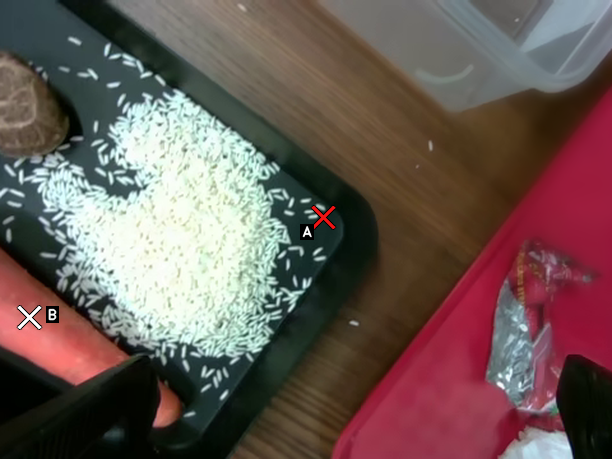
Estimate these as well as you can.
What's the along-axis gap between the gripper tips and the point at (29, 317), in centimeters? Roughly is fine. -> ~8 centimeters
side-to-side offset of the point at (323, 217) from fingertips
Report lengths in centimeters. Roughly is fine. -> 2 centimeters to the left
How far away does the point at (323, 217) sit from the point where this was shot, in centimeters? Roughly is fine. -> ~24 centimeters
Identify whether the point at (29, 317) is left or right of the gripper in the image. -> Left
